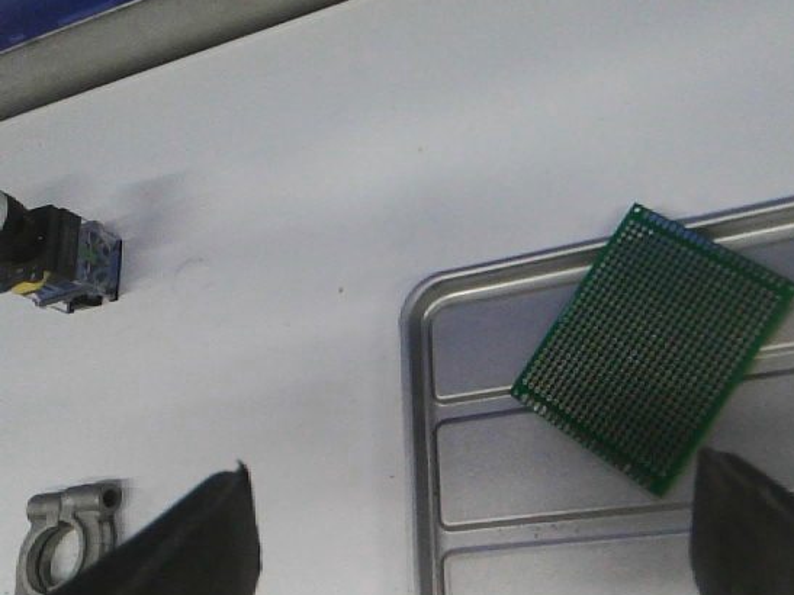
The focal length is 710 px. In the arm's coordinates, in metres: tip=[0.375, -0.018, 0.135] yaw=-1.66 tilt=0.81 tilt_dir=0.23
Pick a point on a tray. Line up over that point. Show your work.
Tray: pixel (553, 565)
Going straight down, the gripper lands at: (603, 567)
Gap right in the picture ≈ -0.015 m
Gap up in the picture ≈ 0.002 m
Picture right, in the arm's axes = (cos(yaw), sin(yaw)) = (cos(-1.66), sin(-1.66)) = (-0.089, -0.996)
Picture up, in the arm's axes = (-sin(yaw), cos(yaw)) = (0.996, -0.089)
Move = gap right * picture right + gap up * picture up = -0.015 * (-0.089, -0.996) + 0.002 * (0.996, -0.089) = (0.003, 0.015) m
New position = tip + move = (0.375, -0.018) + (0.003, 0.015) = (0.378, -0.003) m
Length of the move = sqrt(0.003^2 + 0.015^2) = 0.015 m
Lined up already (within 0.02 m)? 0.015 < 0.02, so yes
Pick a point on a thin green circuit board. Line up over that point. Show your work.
Thin green circuit board: pixel (662, 328)
Going straight down, the gripper lands at: (603, 567)
Gap right in the picture ≈ 0.028 m
Gap up in the picture ≈ 0.076 m
Picture right, in the arm's axes = (cos(yaw), sin(yaw)) = (cos(-1.66), sin(-1.66)) = (-0.089, -0.996)
Picture up, in the arm's axes = (-sin(yaw), cos(yaw)) = (0.996, -0.089)
Move = gap right * picture right + gap up * picture up = 0.028 * (-0.089, -0.996) + 0.076 * (0.996, -0.089) = (0.073, -0.035) m
New position = tip + move = (0.375, -0.018) + (0.073, -0.035) = (0.448, -0.053) m
Length of the move = sqrt(0.073^2 + (-0.035)^2) = 0.081 m
Lined up already (within 0.02 m)? 0.081 >= 0.02, so no
